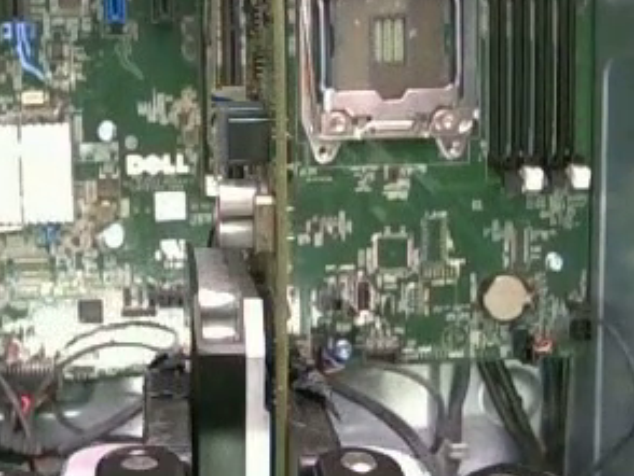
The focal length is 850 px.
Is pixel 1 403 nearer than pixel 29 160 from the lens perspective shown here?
No

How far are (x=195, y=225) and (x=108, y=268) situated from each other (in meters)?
0.04

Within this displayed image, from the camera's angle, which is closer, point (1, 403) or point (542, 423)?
point (1, 403)

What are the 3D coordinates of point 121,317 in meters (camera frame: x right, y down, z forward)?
(-0.085, 0.035, 0.368)

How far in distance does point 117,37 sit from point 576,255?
0.23 metres

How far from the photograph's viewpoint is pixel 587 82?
0.38 meters

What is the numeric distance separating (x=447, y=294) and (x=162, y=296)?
0.13 meters

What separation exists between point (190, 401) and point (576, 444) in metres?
0.32

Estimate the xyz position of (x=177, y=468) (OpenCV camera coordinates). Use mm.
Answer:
(-18, 29, 108)

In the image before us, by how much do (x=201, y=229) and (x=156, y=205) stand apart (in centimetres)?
2.2

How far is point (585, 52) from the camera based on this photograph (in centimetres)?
38.1

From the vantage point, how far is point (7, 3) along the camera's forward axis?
32.3 cm

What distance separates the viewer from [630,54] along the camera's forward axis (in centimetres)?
36.1

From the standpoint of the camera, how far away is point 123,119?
35.1 cm

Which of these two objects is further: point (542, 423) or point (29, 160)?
point (542, 423)

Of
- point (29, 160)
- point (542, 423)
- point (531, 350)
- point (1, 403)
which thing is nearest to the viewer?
point (29, 160)

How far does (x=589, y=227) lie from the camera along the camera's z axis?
40.0cm

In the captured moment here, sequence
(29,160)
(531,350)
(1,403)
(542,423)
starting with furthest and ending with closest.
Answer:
(542,423), (531,350), (1,403), (29,160)

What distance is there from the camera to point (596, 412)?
0.41m

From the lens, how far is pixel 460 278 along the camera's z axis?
1.291 feet

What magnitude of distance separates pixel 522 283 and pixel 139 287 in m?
0.17

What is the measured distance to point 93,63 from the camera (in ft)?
1.13

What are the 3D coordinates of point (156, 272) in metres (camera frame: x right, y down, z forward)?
(-0.070, 0.015, 0.366)
